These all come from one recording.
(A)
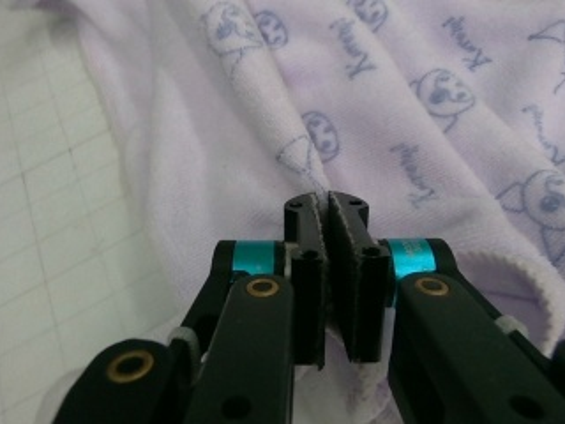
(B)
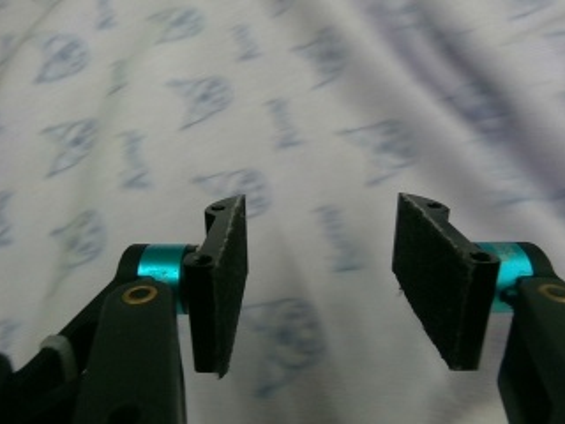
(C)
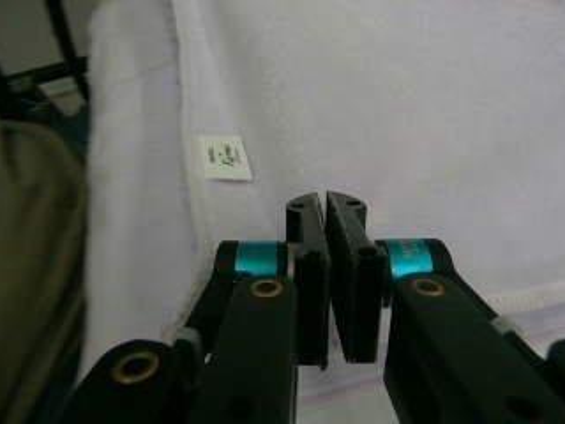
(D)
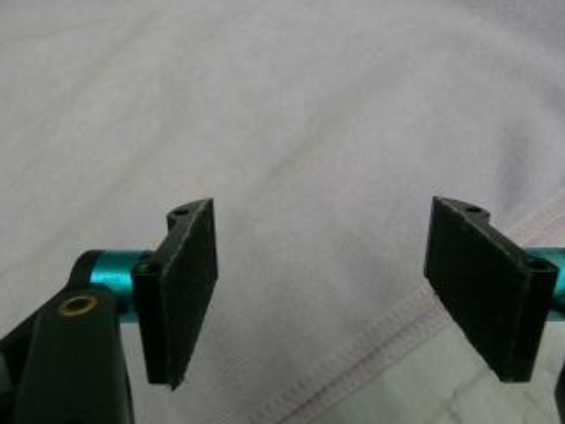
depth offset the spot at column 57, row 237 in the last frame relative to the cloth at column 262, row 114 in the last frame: -28 millimeters
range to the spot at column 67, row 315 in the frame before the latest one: 255 millimeters
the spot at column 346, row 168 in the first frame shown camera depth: 126 millimeters
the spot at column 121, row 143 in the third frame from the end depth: 162 millimeters
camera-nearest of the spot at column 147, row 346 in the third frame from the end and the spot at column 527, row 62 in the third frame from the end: the spot at column 147, row 346 in the third frame from the end
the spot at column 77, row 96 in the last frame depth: 205 millimeters
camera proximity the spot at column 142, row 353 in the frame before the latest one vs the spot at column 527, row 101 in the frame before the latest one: the spot at column 142, row 353 in the frame before the latest one
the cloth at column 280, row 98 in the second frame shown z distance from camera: 171 millimeters
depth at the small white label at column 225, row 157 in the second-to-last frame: 202 millimeters
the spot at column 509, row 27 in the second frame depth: 179 millimeters
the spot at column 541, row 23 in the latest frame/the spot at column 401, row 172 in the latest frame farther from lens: the spot at column 541, row 23 in the latest frame
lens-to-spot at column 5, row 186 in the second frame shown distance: 154 millimeters
